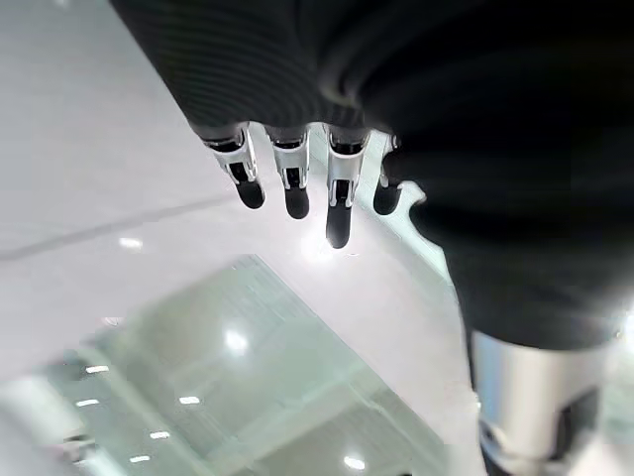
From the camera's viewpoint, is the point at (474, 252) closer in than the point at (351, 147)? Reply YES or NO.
YES
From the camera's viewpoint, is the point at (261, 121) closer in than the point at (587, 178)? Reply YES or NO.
NO
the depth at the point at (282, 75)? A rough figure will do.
around 6 centimetres
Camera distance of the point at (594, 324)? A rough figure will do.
around 7 centimetres
